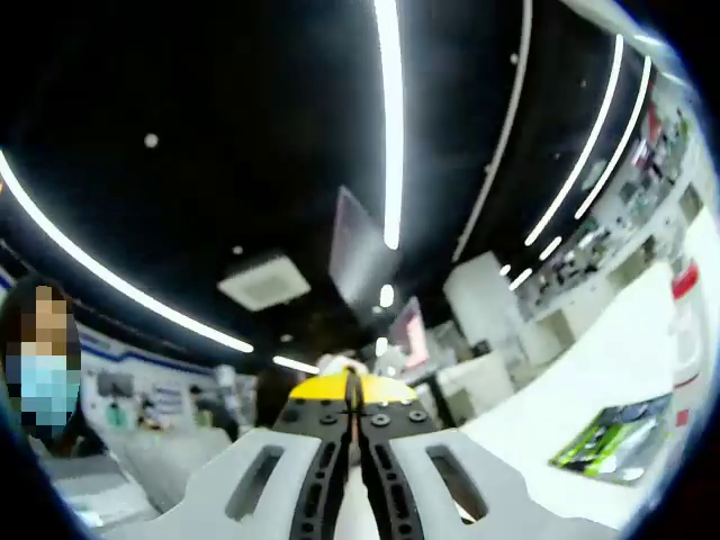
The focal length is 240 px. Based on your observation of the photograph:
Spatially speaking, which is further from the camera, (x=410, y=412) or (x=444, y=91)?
(x=444, y=91)

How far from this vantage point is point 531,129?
2.162 m

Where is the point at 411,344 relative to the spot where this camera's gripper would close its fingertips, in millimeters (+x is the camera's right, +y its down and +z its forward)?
(189, 217, 695)

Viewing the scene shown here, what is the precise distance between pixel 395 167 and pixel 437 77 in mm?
1036

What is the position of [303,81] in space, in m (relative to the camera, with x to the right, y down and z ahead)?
(-0.414, -1.479, 1.418)

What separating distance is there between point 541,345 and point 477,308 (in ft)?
5.564

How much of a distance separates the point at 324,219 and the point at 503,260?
418.2cm

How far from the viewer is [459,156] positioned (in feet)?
8.300

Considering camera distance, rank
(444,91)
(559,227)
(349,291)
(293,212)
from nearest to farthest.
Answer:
(349,291) < (444,91) < (293,212) < (559,227)

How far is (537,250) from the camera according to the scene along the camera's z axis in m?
4.193

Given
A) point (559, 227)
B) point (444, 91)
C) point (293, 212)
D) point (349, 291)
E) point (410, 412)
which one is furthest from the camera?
point (559, 227)

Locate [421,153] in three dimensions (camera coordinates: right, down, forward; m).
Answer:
(0.731, -1.299, 2.385)

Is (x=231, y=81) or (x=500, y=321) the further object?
(x=500, y=321)

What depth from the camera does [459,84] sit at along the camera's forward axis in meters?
1.676

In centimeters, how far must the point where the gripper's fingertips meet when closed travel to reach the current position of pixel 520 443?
33.6

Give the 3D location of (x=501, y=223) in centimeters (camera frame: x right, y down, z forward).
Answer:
(281.9, -90.1, 397.5)

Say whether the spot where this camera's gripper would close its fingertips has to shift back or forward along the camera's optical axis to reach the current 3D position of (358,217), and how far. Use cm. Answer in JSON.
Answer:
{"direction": "forward", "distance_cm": 69.3}

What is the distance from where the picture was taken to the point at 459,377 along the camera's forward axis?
166.7 centimetres

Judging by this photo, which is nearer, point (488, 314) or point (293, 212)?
point (293, 212)

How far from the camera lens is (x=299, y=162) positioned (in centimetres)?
203.6

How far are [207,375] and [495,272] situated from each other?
23.062 feet

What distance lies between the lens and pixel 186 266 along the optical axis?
7.910ft

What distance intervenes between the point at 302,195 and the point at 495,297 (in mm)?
3906

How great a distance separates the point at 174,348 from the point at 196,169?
160.54 inches

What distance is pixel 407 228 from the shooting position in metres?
3.425

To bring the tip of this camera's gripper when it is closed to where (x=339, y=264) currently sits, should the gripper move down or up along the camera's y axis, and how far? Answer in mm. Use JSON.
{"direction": "up", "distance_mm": 79}

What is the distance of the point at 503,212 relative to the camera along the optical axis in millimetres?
3686
